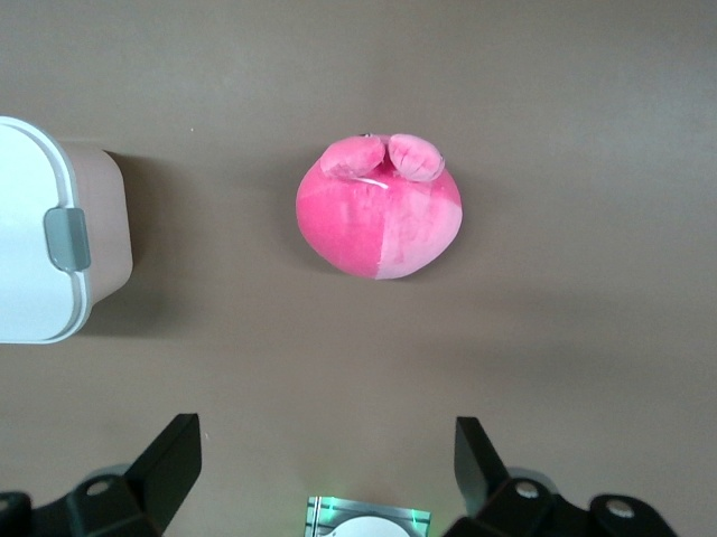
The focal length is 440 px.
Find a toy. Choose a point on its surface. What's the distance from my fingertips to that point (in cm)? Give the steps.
Where the fingertips would meet: pixel (332, 427), depth ≈ 16.4 cm
Toy: pixel (379, 213), depth ≈ 43.2 cm
Ahead = object depth − fingertip depth = 43.2 − 16.4 = 26.8 cm
Right of the fingertips ≈ 2.9 cm
Down from the fingertips ≈ -11.7 cm
Total distance = √(ahead² + right² + down²) = √(26.8² + 2.9² + (-11.7)²) = 29.4 cm
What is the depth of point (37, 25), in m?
0.534
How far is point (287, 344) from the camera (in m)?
0.620
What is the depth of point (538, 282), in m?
0.579
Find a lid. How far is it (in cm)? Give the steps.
Position in the image: (43, 232)
Edges: (45, 133), (45, 342)
Apparent span = 342 − 133 = 209 px
Real span ≈ 22.0 cm
Depth = focal length × real span ÷ apparent span = 440 × 22.0 ÷ 209 = 46.3 cm
